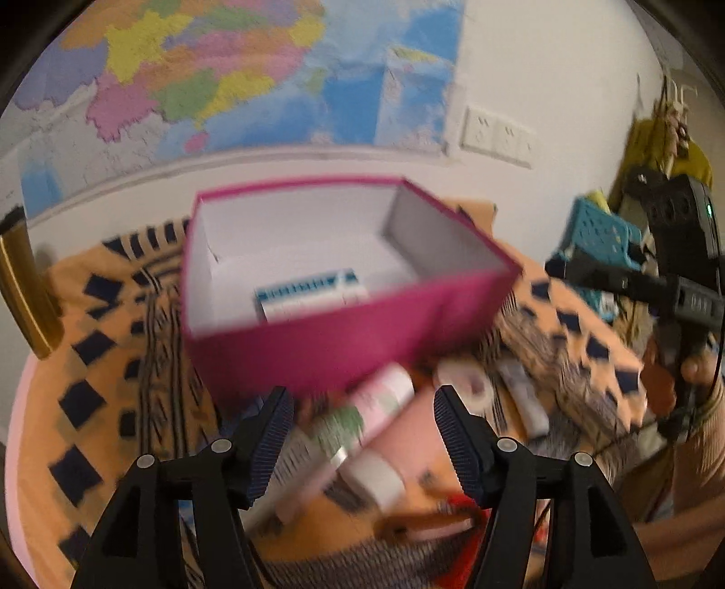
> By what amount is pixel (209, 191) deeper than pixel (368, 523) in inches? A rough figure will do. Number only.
5
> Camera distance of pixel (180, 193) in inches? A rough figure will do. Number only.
12
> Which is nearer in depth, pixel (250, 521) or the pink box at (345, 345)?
pixel (250, 521)
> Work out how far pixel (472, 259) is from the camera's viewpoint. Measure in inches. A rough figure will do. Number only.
12
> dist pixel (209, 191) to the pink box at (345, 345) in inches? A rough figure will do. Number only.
10
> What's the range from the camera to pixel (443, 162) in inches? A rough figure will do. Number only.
18
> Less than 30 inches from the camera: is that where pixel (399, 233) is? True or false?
True.
